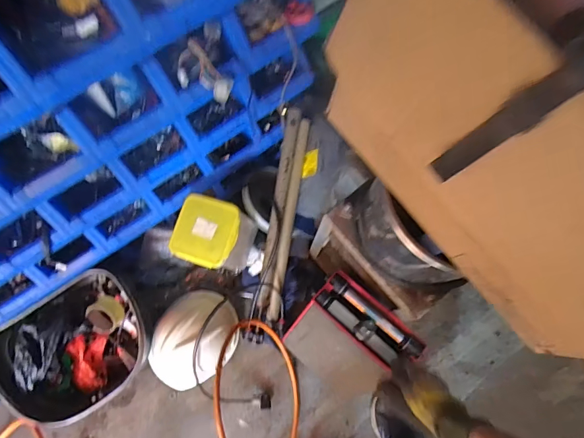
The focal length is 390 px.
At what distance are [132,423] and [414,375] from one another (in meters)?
0.812

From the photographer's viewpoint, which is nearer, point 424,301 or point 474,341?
point 424,301

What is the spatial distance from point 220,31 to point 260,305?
2.244 feet

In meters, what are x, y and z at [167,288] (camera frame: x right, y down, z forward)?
(-0.357, 0.200, 1.109)

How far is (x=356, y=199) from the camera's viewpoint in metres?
0.692

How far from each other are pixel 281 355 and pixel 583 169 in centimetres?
94.4

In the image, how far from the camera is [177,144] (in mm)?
852

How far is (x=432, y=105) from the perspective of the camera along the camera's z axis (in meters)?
0.292

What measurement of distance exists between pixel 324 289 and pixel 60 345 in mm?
689

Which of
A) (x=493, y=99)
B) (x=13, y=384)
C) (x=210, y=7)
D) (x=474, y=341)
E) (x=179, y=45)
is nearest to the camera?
(x=493, y=99)

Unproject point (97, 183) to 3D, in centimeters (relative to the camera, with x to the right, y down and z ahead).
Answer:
(-41.8, -7.7, 82.5)

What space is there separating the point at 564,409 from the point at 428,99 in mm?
1143

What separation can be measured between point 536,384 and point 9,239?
134.5 centimetres

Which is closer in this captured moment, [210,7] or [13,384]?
[210,7]

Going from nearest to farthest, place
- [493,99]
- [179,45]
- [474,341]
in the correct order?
[493,99], [179,45], [474,341]

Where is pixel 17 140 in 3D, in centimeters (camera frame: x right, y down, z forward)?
(-45.1, -12.9, 62.8)

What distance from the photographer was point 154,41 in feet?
1.726

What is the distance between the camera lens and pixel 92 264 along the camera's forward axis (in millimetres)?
942

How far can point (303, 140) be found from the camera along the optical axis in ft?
3.311

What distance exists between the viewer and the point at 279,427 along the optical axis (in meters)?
1.042

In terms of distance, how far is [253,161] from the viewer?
1190mm

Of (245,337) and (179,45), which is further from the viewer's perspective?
(245,337)

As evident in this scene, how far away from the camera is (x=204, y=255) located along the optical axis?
903 mm
